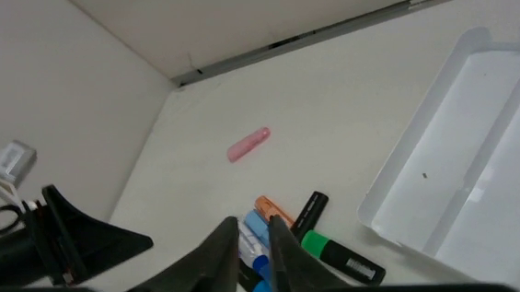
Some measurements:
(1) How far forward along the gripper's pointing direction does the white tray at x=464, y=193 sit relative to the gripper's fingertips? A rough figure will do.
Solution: About 13cm.
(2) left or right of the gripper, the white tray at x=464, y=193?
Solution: For the white tray at x=464, y=193, it's right.
